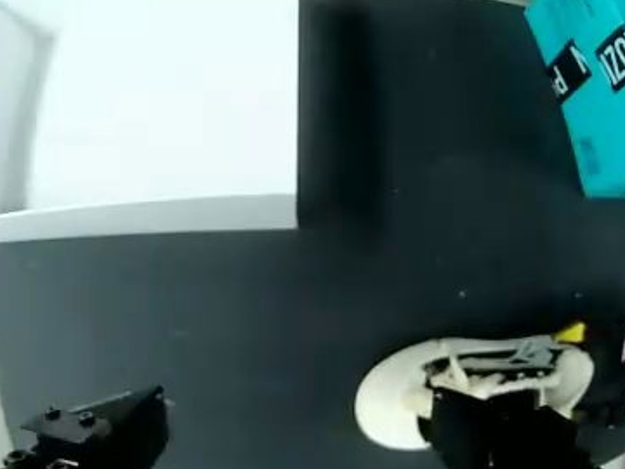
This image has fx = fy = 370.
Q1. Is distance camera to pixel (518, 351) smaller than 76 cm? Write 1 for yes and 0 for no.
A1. 1

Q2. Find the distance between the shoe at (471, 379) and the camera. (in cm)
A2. 27.0 cm

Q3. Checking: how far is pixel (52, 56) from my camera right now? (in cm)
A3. 36.3 cm

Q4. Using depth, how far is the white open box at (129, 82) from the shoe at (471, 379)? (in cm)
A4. 46.3 cm

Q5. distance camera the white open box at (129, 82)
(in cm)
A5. 36.1 cm

